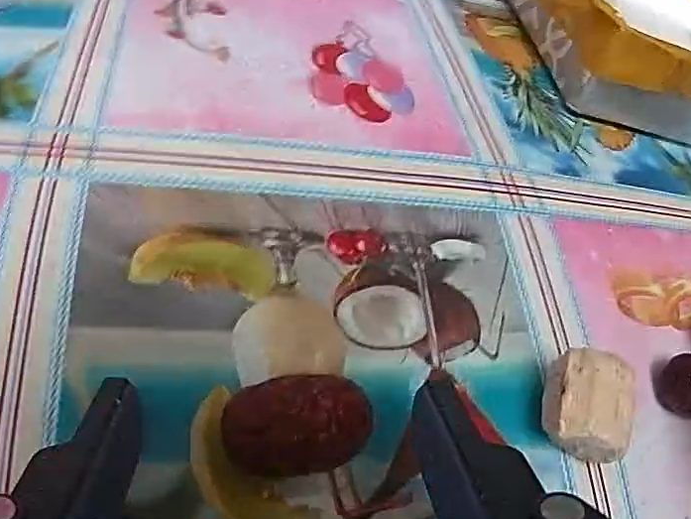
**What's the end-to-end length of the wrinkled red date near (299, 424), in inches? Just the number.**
1.2

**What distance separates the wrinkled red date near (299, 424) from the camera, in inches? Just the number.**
4.7

